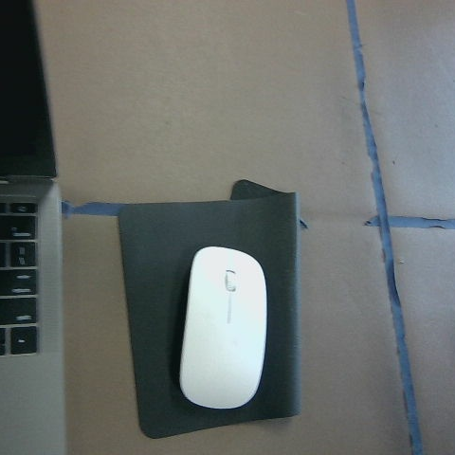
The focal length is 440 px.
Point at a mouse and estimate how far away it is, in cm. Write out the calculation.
Position in the image: (226, 317)
Opposite edges: (216, 409), (234, 249)
Size in the image = √((234 - 216)² + (409 - 249)²) = 161 px
Actual size ≈ 11.2 cm
Depth = focal length × actual size / size in the image = 440 × 11.2 / 161 = 30.6 cm
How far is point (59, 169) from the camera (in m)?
0.324
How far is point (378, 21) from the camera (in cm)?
45.5
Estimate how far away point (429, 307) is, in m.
0.385
